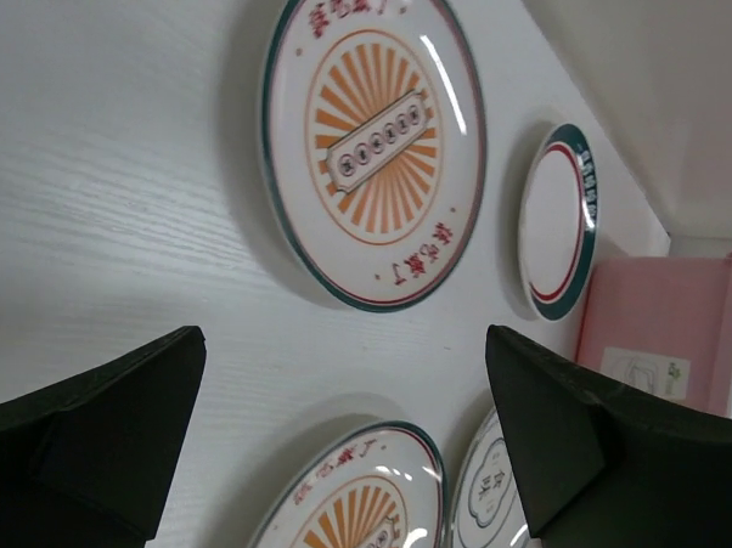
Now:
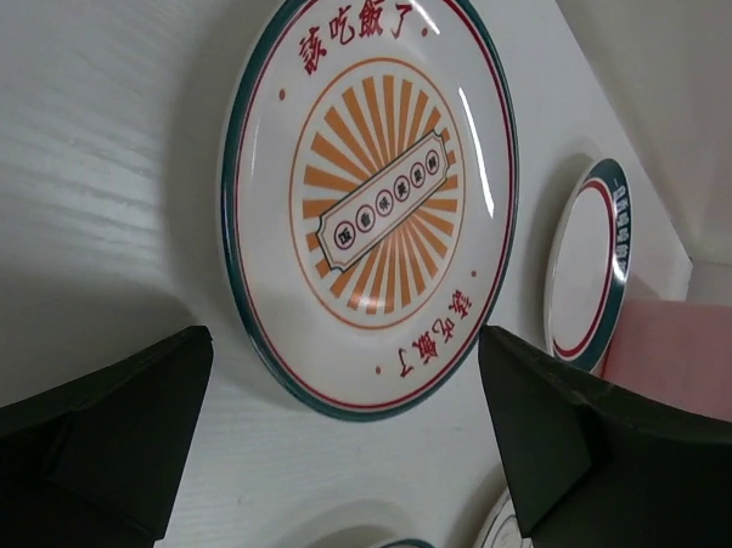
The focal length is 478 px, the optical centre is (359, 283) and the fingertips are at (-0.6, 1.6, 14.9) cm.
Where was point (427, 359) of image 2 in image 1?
[416, 274]
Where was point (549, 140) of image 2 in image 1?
[514, 106]
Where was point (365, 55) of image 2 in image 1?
[357, 27]
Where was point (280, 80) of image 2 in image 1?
[297, 41]
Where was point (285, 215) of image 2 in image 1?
[302, 144]
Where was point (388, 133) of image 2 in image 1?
[377, 88]
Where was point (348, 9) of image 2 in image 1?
out of view
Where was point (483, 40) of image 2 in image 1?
[450, 17]
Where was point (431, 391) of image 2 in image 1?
[420, 299]
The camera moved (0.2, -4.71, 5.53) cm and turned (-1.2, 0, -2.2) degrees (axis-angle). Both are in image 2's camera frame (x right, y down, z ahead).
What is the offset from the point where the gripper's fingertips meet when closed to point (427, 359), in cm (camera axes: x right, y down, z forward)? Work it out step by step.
Match in image 1: (416, 274)
Lens distortion: small
Without the rotation = (416, 274) rotated by (1.2, 0, 2.2) degrees = (417, 266)
Parallax in y = 266 - 359 = -93 px
Pixels from centre = 266 - 283 = -17 px
Depth = (focal length × move down - pixels from centre × move ahead) / parallax = (478 × (-4.71) - (-17) × 5.53) / (-93) = (-2251.38 - (-94.01)) / (-93) = -2157.37 / (-93) = 23.2 cm
Right of the camera = (x - centre x) × depth / focal length = (427 - 359) × 23.2 / 478 = 3.3 cm
Down from the camera = (y - centre y) × depth / focal length = (359 - 283) × 23.2 / 478 = 3.7 cm
From the fingertips = (right, down, depth) - fingertips = (3.3, 3.7, 23.2) - (-0.6, 1.6, 14.9) = (3.9, 2.1, 8.3) cm
If I closed now, would that point be between the fingertips? no
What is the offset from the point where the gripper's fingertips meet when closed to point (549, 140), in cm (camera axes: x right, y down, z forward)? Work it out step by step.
Match in image 1: (514, 106)
Lens distortion: small
Without the rotation = (514, 106) rotated by (1.2, 0, 2.2) degrees = (522, 101)
Parallax in y = 101 - 140 = -39 px
Pixels from centre = 101 - 283 = -182 px
Depth = (focal length × move down - pixels from centre × move ahead) / parallax = (478 × (-4.71) - (-182) × 5.53) / (-39) = (-2251.38 - (-1006.46)) / (-39) = -1244.92 / (-39) = 31.9 cm
Right of the camera = (x - centre x) × depth / focal length = (549 - 359) × 31.9 / 478 = 12.7 cm
Down from the camera = (y - centre y) × depth / focal length = (140 - 283) × 31.9 / 478 = -9.5 cm
From the fingertips = (right, down, depth) - fingertips = (12.7, -9.5, 31.9) - (-0.6, 1.6, 14.9) = (13.3, -11.1, 17.0) cm
If I closed now, would that point be between the fingertips? no
